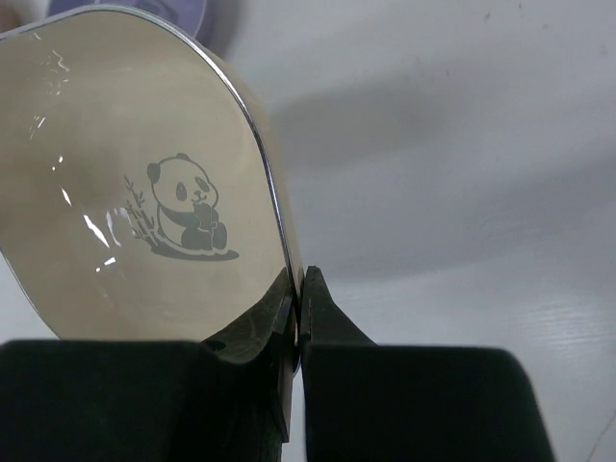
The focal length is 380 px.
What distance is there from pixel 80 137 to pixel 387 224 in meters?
0.206

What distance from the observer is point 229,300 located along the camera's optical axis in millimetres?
182

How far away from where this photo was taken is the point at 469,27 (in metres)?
0.258

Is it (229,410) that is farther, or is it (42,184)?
(42,184)

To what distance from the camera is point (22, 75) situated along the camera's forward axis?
0.510 feet

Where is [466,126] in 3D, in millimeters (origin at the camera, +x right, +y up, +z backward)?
(106, 72, -266)

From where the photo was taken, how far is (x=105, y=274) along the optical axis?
190mm

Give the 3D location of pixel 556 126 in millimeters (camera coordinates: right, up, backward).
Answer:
(161, 68, -251)

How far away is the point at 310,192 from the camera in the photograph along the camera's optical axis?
30.5 cm

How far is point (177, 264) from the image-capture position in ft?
0.600

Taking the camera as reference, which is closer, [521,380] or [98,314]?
[521,380]

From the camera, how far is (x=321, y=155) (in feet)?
0.980

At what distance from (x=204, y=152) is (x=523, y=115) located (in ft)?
0.707

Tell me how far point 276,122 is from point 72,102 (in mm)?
164

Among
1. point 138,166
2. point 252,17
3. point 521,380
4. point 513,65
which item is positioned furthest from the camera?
point 252,17

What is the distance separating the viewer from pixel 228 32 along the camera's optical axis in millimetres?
309

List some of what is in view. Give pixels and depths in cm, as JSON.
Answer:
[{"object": "cream plate", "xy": [126, 184], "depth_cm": 17.6}]

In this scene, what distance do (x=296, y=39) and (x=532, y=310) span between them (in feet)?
0.882
